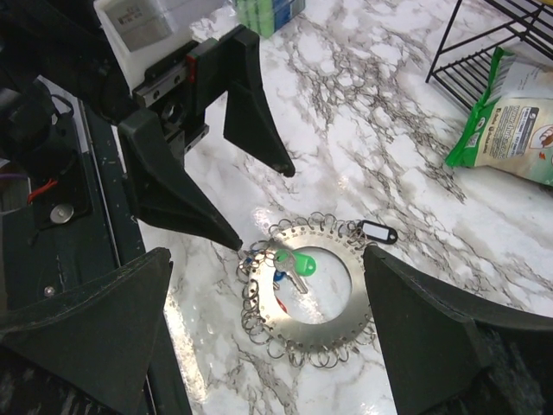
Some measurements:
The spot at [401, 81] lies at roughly 52.5 cm from the camera.
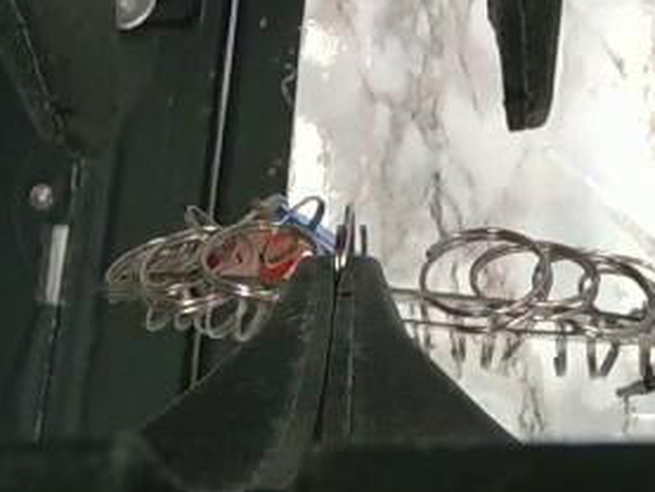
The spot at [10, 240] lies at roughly 43.6 cm from the camera.
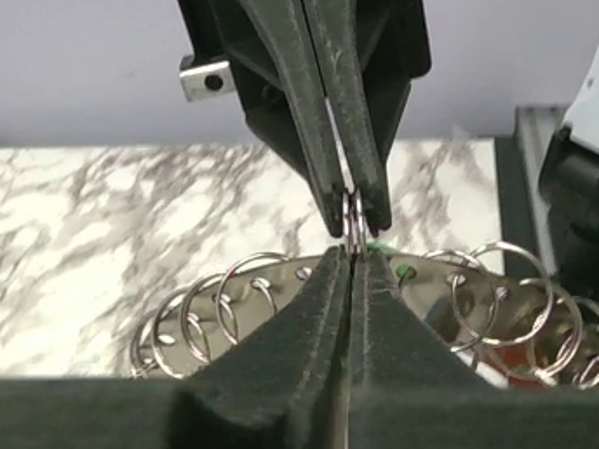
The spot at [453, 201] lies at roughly 70.2 cm from the camera.
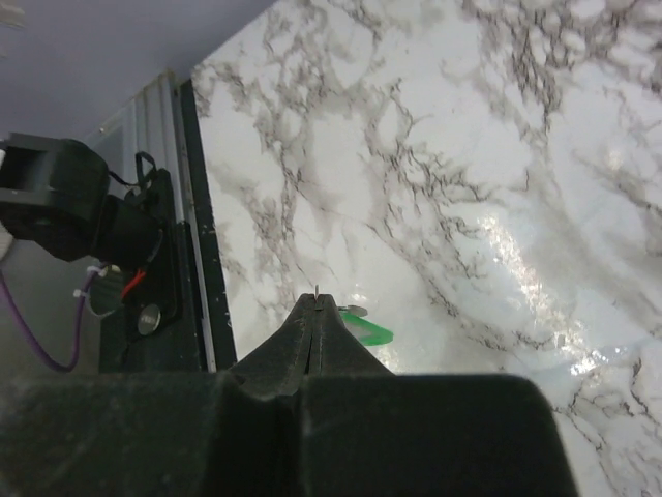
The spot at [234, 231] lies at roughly 38.8 cm from the camera.
